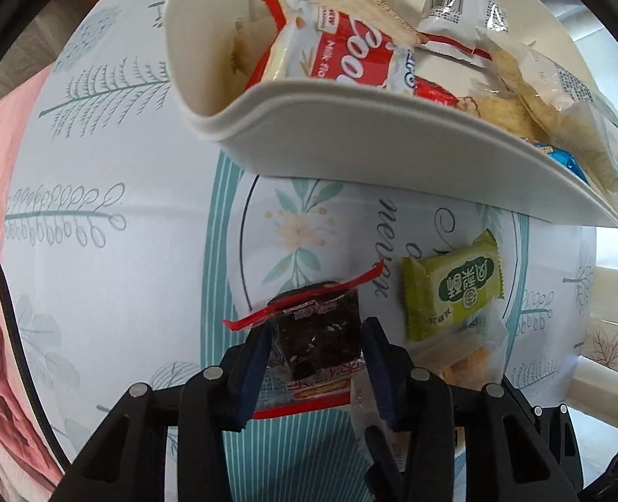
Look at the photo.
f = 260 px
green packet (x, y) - 457,288
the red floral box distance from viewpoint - not in frame
